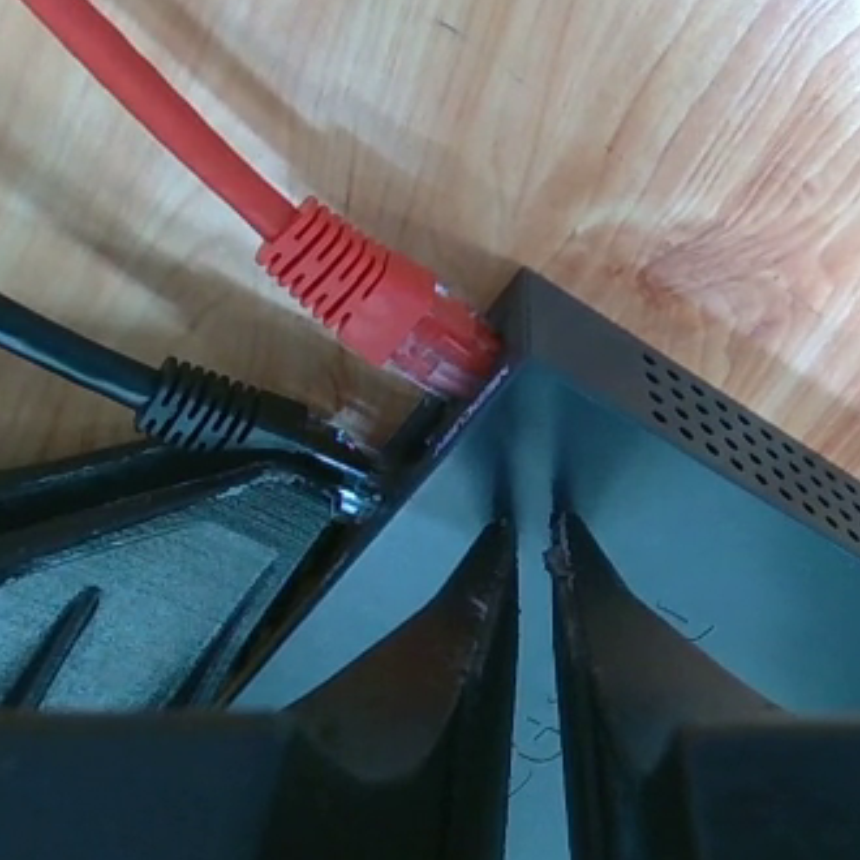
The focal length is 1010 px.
Q1. Should the TCP slide left or right to align with the red plug at pixel (373, 298)?
A1. left

Q2. how much further forward from the gripper tips to the red plug at pixel (373, 298)
No need to be exact.
A2. Around 2 centimetres to go.

